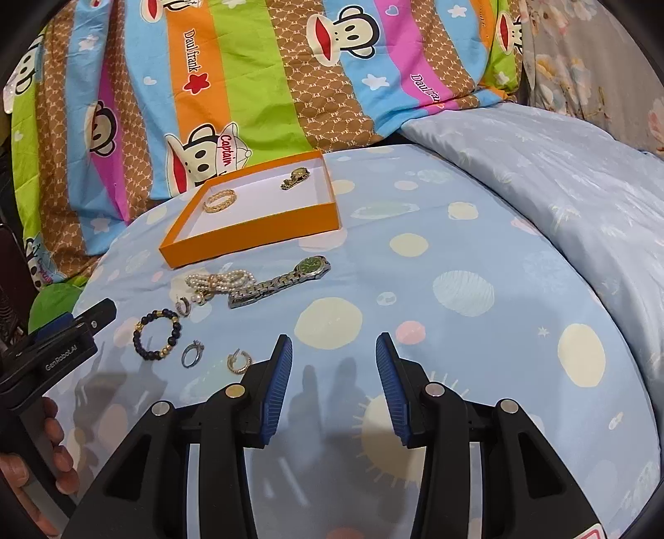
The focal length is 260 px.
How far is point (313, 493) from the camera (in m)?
0.103
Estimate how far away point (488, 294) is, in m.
0.173
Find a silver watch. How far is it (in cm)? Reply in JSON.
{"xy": [312, 268], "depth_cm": 21.9}
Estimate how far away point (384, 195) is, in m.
0.301
